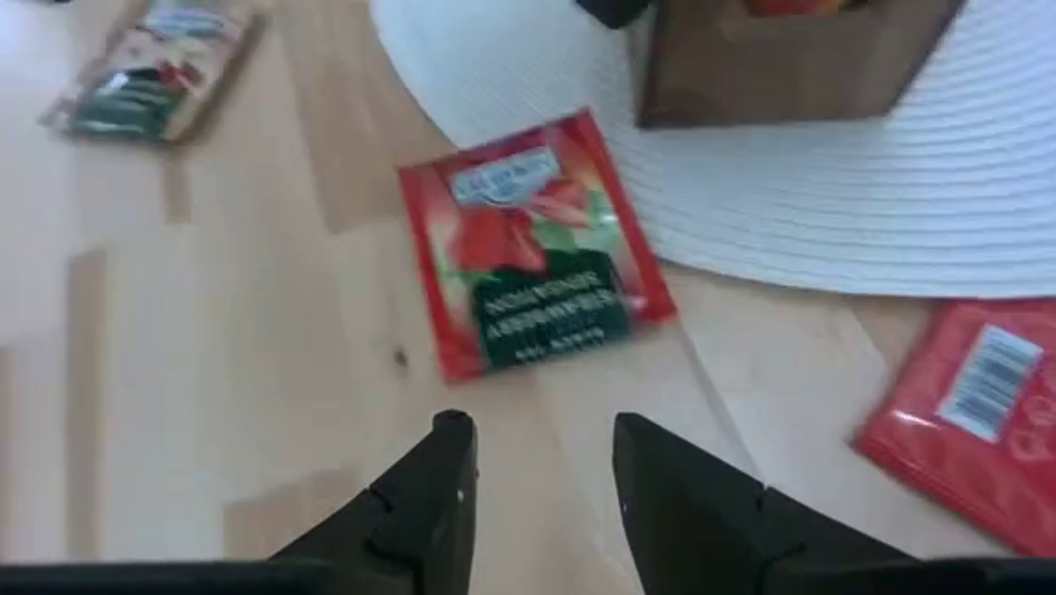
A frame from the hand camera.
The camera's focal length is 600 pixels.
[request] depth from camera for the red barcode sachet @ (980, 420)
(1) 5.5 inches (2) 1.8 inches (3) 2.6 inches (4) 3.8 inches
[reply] (1)
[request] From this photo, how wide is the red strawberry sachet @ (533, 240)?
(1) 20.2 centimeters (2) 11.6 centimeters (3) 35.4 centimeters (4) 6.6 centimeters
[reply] (4)
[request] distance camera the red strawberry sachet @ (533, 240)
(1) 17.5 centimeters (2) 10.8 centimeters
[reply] (1)
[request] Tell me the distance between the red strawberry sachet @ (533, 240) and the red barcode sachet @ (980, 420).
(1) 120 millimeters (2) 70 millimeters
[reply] (1)
